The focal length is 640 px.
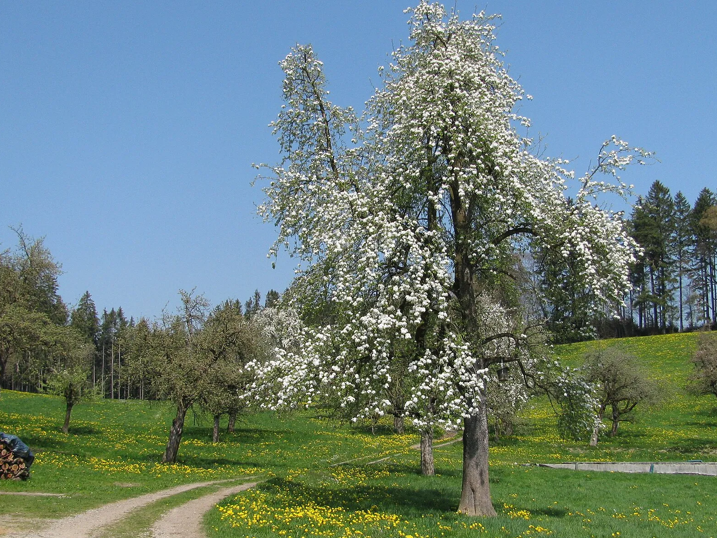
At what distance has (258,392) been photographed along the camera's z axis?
1631cm

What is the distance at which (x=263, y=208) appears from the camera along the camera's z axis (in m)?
18.4

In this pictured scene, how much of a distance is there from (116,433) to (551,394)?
113 ft

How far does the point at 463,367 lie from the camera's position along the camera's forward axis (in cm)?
1490

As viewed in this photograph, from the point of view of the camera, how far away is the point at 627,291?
56.4ft

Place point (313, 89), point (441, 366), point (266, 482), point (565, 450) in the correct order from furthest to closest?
point (565, 450), point (266, 482), point (313, 89), point (441, 366)

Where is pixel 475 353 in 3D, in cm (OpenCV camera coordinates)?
(295, 213, 1614)

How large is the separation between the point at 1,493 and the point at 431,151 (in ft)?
52.5

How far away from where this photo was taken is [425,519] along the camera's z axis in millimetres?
15387

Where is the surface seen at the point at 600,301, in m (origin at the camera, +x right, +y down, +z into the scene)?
(6.18, 0.84, 16.39)

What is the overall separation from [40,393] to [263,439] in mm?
42249

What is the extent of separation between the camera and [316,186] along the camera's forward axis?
1775 cm

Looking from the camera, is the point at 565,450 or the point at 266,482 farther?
the point at 565,450

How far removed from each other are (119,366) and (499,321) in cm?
1925

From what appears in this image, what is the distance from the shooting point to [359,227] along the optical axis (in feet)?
52.4

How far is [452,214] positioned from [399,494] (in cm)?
944

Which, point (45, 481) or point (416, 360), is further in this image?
point (45, 481)

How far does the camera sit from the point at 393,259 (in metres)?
16.1

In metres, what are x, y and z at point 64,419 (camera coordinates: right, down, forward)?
(-22.66, 11.59, 48.64)

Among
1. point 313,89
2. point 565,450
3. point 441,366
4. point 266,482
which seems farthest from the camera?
point 565,450

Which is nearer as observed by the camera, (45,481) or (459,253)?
(459,253)

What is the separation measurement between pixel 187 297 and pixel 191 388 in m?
4.86

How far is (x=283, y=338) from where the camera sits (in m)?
19.7
